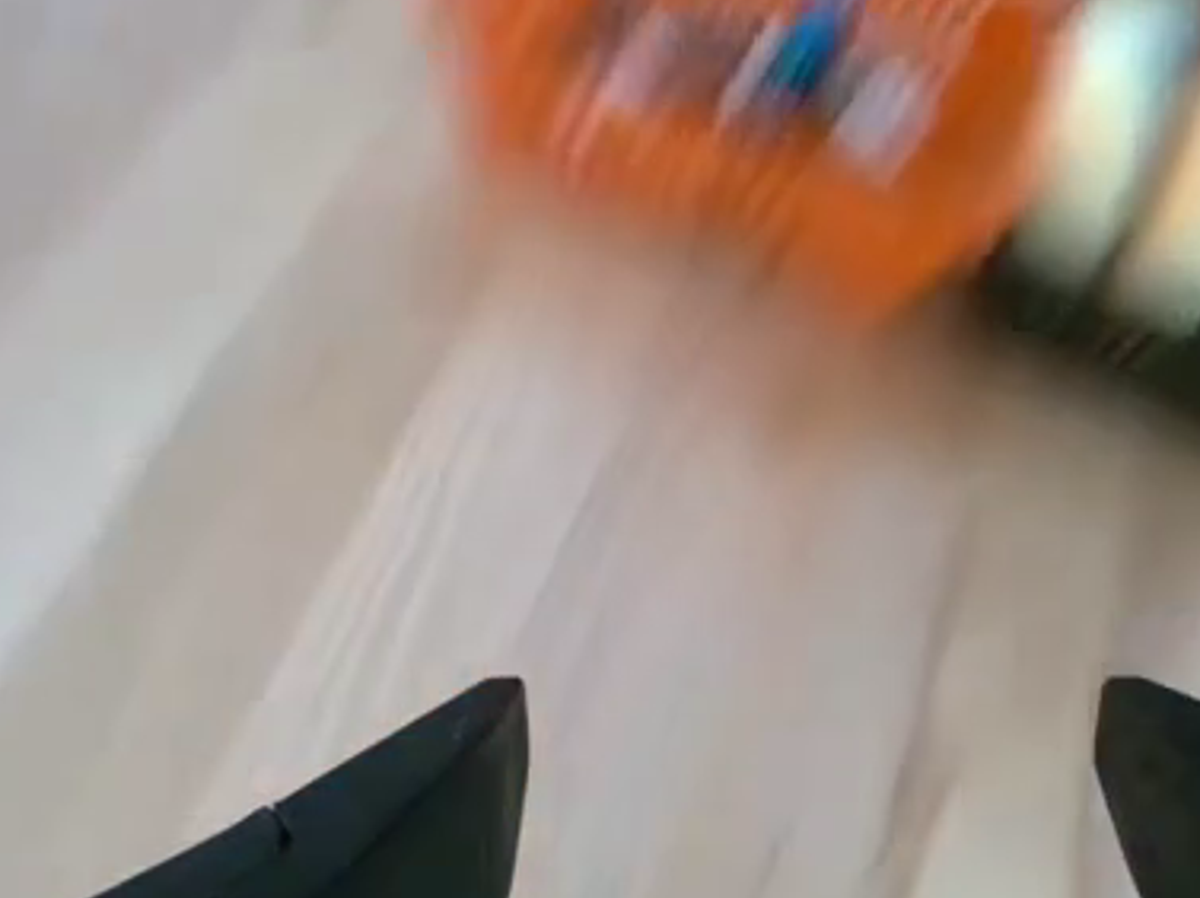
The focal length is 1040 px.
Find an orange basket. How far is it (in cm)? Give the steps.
Location: (867, 234)
Opposite edges: (475, 135), (1026, 135)
Size in the image = 1026 - 475 = 551 px
Actual size ≈ 15.7 cm
Depth = focal length × actual size / size in the image = 1040 × 15.7 / 551 = 29.6 cm
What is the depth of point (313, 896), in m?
0.063
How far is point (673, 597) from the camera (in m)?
0.258
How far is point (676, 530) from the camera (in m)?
0.266
